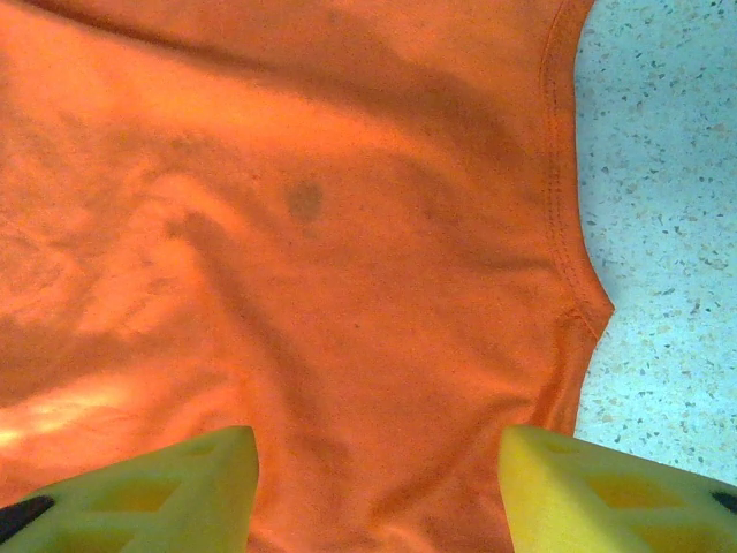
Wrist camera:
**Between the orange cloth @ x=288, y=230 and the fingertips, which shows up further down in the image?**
the fingertips

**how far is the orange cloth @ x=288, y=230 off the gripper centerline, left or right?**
47 mm to the left

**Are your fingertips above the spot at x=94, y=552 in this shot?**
yes

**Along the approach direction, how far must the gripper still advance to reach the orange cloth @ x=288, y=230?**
around 165 mm

